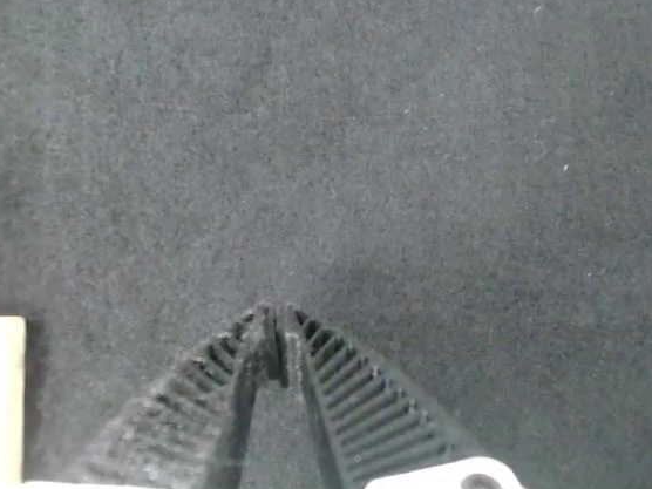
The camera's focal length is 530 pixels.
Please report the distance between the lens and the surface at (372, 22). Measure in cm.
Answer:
About 15.8 centimetres.
